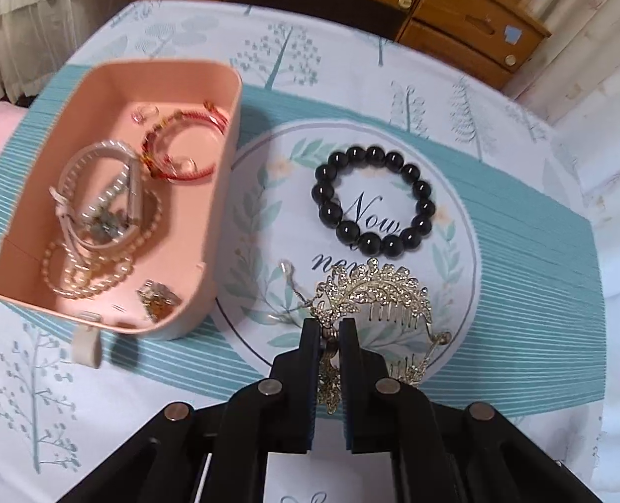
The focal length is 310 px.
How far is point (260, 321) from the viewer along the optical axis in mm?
170

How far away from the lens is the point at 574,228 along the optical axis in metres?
0.265

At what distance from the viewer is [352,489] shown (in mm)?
143

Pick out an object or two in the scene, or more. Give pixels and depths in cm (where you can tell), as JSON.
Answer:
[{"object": "round printed mat", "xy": [453, 249], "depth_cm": 21.3}, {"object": "pink jewelry box", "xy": [229, 140], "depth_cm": 16.3}, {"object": "gold leaf-shaped hair comb", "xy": [378, 289], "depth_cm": 13.2}, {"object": "black bead bracelet", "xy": [373, 202]}]

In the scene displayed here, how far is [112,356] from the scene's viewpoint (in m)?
0.145

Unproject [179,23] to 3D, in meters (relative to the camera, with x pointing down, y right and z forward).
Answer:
(-0.254, -0.153, 0.249)

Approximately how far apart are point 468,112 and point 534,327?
9.29 inches

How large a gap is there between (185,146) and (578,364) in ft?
1.328

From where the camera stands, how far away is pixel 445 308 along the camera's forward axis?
19.5 cm

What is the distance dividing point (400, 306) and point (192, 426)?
0.103 meters

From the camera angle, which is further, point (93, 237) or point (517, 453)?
point (93, 237)

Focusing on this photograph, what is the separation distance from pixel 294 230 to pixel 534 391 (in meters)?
0.236

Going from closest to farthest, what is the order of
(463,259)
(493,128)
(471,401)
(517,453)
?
(517,453) < (471,401) < (463,259) < (493,128)

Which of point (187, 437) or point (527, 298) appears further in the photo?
point (527, 298)

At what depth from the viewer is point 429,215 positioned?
208mm

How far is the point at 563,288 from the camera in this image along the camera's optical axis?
0.750 ft

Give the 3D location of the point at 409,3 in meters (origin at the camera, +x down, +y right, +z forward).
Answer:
(-0.605, 0.231, 0.532)

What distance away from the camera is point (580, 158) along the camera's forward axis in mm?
404
